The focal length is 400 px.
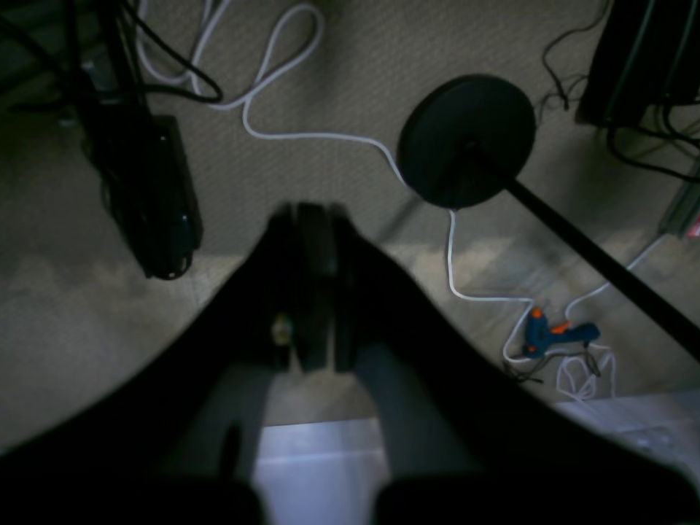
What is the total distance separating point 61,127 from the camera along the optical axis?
56.8 centimetres

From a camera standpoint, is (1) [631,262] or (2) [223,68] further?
(1) [631,262]

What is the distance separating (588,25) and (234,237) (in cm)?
65.5

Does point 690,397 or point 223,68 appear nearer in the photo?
point 223,68

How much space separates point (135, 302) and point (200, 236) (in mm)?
231

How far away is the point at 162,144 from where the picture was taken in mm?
560

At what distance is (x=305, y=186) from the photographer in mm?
689

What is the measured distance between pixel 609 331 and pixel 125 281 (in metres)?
1.158

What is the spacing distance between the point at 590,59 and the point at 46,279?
1011 millimetres

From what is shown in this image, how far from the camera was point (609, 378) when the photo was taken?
1.210m

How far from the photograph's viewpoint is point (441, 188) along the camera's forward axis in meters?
0.709

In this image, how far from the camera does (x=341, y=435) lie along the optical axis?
1150 mm

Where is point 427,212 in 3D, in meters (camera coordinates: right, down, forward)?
(0.146, -0.095, 0.774)

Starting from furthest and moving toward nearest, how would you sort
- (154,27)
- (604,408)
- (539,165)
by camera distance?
(604,408) > (539,165) > (154,27)

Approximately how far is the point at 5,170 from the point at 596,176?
1021 mm

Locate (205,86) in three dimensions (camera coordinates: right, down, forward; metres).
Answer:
(-0.209, -0.255, 0.565)

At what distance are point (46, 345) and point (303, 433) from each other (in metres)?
0.682

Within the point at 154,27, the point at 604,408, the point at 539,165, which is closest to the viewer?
the point at 154,27

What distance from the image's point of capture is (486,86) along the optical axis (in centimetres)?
61.9

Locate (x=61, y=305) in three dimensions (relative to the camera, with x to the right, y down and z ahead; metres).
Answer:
(-0.569, 0.084, 0.748)

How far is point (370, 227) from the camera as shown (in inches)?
30.35

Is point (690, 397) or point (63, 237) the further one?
point (690, 397)

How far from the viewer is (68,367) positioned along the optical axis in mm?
846
